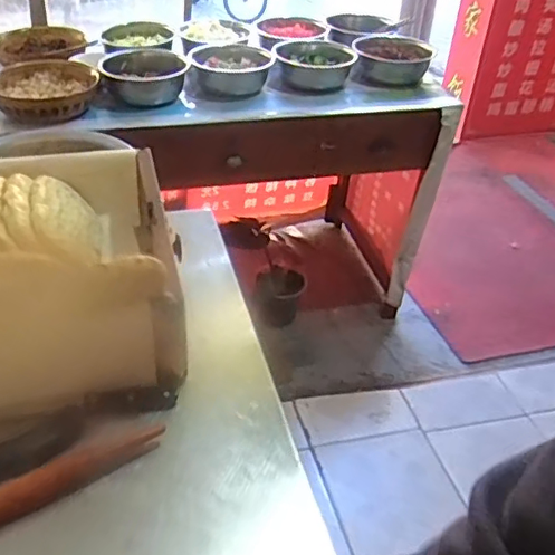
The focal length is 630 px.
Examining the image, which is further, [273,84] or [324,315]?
[324,315]

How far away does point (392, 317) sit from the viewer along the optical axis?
2219 millimetres

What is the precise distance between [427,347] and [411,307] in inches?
7.60

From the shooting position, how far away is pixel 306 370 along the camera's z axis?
196.0cm

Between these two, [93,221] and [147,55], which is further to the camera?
[147,55]

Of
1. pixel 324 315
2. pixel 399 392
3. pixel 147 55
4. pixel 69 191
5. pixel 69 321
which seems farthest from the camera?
pixel 324 315

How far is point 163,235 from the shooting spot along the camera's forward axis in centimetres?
73.4

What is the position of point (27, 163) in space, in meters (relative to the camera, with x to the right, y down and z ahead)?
(-0.342, -0.156, 0.834)

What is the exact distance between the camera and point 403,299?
2.254 m

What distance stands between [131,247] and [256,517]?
431mm

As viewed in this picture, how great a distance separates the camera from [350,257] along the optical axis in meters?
2.357

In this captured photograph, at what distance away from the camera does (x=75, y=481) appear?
594 millimetres

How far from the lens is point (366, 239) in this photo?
7.926 ft

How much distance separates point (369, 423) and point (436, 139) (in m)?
0.785

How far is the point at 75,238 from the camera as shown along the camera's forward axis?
0.791m

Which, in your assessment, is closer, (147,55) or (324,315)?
(147,55)

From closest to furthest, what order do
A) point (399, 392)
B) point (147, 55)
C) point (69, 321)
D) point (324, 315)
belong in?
point (69, 321), point (147, 55), point (399, 392), point (324, 315)

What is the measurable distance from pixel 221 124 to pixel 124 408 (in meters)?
1.037

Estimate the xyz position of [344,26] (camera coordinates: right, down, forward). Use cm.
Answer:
(20.7, -77.7, 192.6)

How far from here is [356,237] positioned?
2.466 meters

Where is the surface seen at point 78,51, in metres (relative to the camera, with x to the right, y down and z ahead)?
(-0.566, -0.644, 1.726)

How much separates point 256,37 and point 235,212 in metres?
0.781

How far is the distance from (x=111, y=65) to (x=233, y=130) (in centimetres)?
38.1
